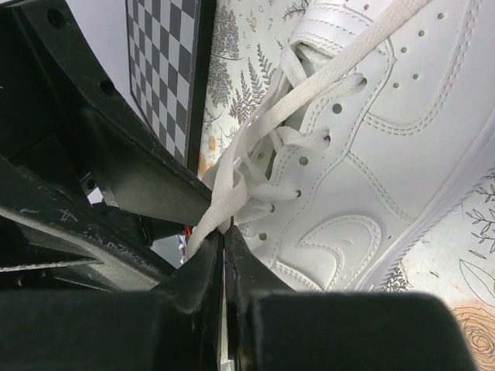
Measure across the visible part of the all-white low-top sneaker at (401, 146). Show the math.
Physical span: about 10.3 cm
Edges: (276, 71), (471, 188)
Apparent span = sqrt((471 - 276)^2 + (188 - 71)^2) = 227 px
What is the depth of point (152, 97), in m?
0.542
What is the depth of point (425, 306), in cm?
3.3
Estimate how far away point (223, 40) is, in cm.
34.2
